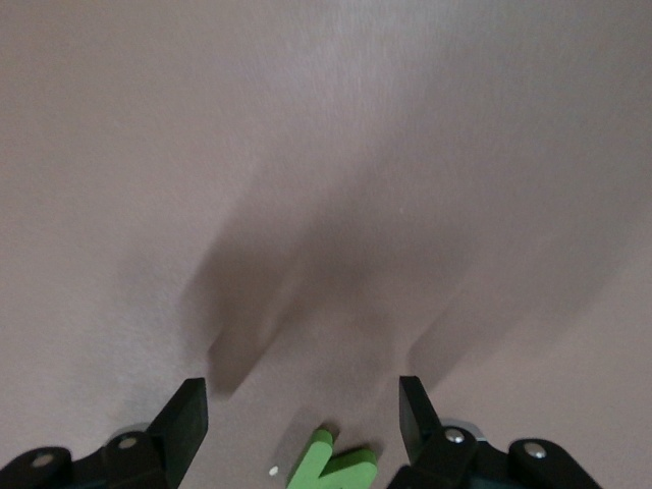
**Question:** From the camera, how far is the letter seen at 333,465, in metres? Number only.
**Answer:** 0.168

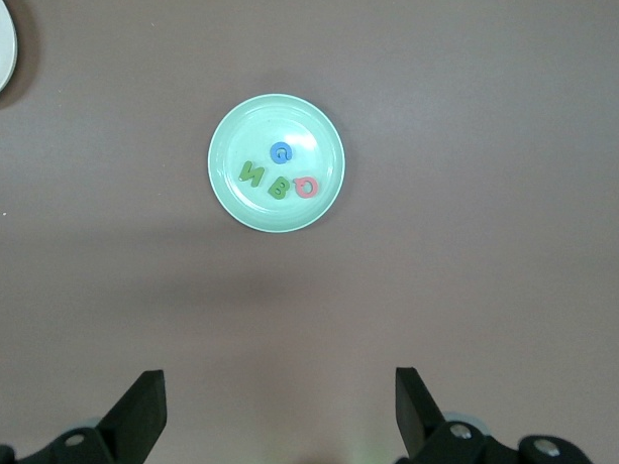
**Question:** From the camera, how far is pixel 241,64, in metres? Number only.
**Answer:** 0.564

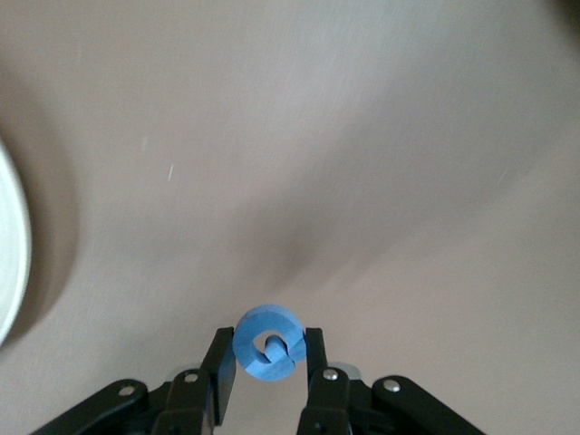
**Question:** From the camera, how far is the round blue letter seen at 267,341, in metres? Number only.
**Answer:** 0.152

